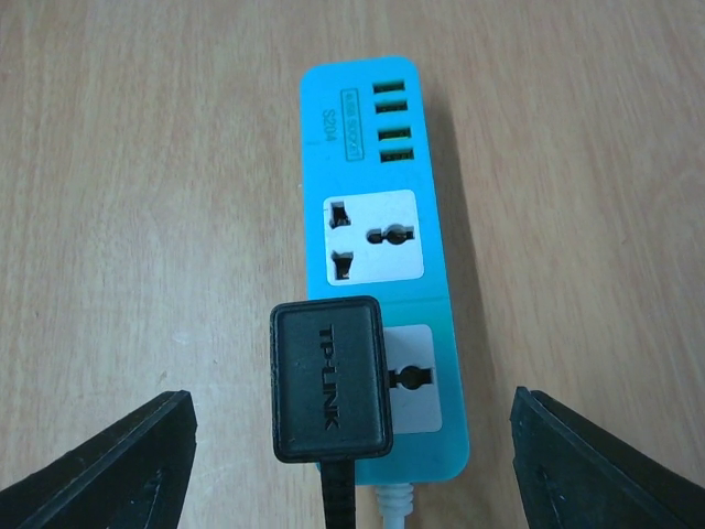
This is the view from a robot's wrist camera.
Should the photographer's focus distance for the power strip be set farther or nearer compared with that for the black plug?
Options: nearer | farther
=> farther
Would it be a mistake to say the black plug is farther from the camera than the power strip?
Options: yes | no
=> yes
